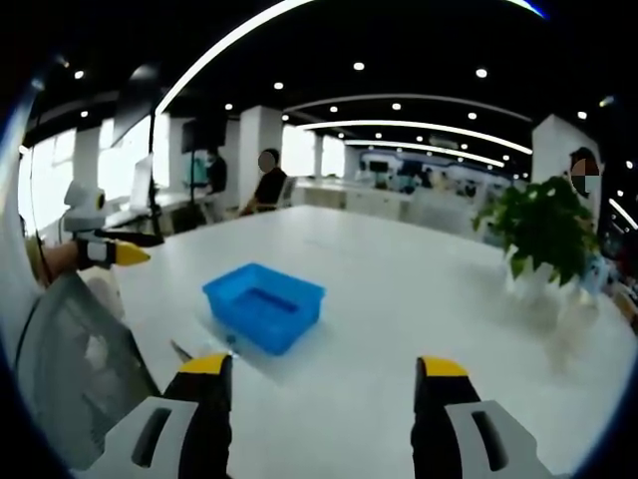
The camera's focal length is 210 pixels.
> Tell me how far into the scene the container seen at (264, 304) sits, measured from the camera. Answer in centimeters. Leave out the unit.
35.4
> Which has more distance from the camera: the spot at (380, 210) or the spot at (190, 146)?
spot at (380, 210)
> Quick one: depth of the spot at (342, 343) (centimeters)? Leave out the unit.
28.5
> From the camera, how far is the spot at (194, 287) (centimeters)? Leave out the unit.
38.4
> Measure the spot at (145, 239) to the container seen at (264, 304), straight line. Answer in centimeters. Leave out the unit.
24.5
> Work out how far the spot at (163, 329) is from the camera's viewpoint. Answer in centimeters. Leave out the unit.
25.8
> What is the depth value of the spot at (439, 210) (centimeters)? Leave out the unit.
143.6
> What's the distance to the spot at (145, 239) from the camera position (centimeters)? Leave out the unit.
26.2
